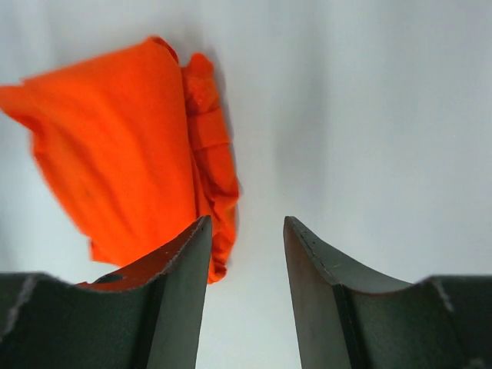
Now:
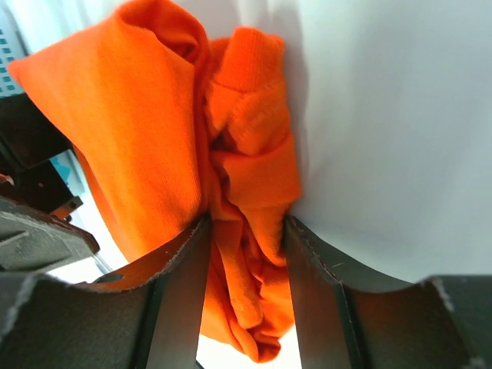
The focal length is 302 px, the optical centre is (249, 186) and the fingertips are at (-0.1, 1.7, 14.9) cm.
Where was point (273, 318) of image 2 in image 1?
[219, 242]
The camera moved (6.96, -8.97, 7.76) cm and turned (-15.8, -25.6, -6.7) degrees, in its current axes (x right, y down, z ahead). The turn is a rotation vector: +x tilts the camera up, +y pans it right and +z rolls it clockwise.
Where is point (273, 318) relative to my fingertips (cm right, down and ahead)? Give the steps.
Same point in image 1: (219, 242)
Lens distortion: small
Corrected for the turn = (219, 242) rotated by (15.8, 25.6, 6.7) degrees = (357, 162)
Parallax in y = 162 − 318 = -156 px
Pixels from centre = 162 − 186 = -24 px
Depth = (focal length × move down − pixels from centre × move ahead) / parallax = (302 × (-8.97) − (-24) × 7.76) / (-156) = (-2708.94 − (-186.24)) / (-156) = -2522.7 / (-156) = 16.2 cm
Right of the camera = (x − centre x) × depth / focal length = (273 − 249) × 16.2 / 302 = 1.3 cm
Down from the camera = (y − centre y) × depth / focal length = (318 − 186) × 16.2 / 302 = 7.1 cm
From the fingertips = (right, down, depth) − fingertips = (1.3, 7.1, 16.2) − (-0.1, 1.7, 14.9) = (1.4, 5.4, 1.3) cm
Between the fingers? no
